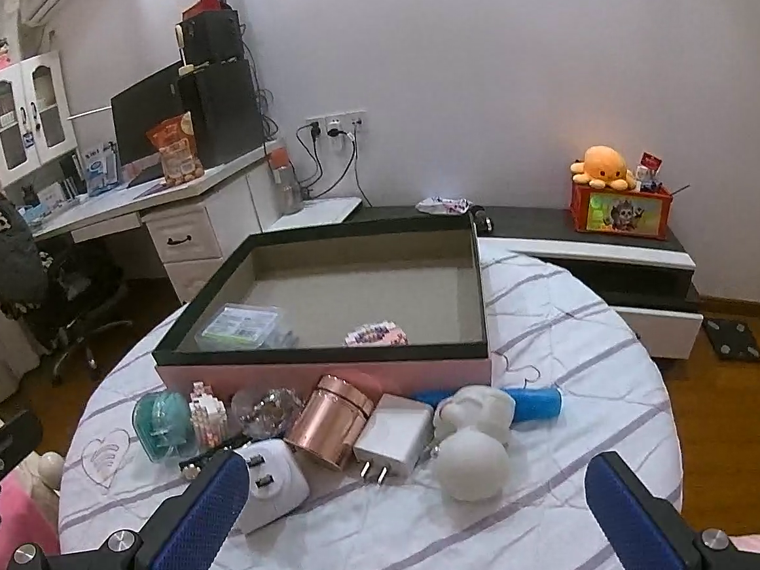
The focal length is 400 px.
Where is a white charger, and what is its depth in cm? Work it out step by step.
Position in the image: (393, 436)
Edges: (373, 476), (418, 401)
Apparent size = √((418 − 373)² + (476 − 401)²) = 87 px
True size ≈ 6.0 cm
Distance from the camera = focal length × true size / apparent size = 400 × 6.0 / 87 = 27.6 cm
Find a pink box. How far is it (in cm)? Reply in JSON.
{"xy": [324, 374], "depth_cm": 29.0}
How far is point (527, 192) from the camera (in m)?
1.383
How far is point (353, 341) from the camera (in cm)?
32.6
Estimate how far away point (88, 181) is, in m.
1.626
